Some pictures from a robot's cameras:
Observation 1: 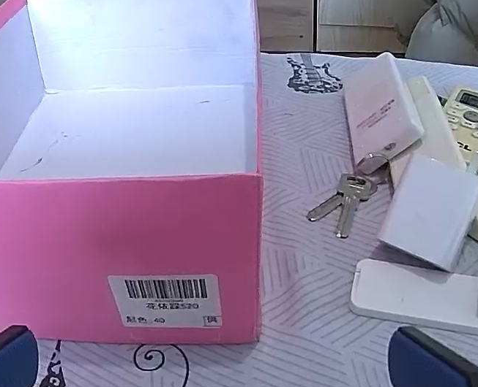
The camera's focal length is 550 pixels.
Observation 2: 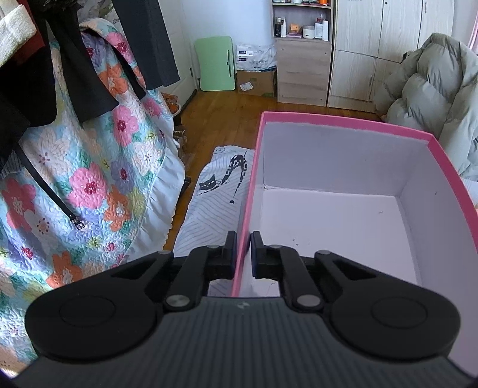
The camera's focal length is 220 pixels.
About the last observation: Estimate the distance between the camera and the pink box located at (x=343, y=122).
19.8 cm

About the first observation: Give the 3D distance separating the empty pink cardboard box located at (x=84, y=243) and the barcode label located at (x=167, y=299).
4.8 cm

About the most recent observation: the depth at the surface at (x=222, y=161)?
31.3 cm

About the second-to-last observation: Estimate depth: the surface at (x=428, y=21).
109.6 cm

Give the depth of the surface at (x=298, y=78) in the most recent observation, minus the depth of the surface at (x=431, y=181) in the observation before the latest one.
136.9 cm

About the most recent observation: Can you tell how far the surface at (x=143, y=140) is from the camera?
87.5 cm

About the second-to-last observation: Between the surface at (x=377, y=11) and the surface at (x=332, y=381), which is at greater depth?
The surface at (x=377, y=11)

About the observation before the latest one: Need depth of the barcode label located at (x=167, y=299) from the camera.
24.5 cm

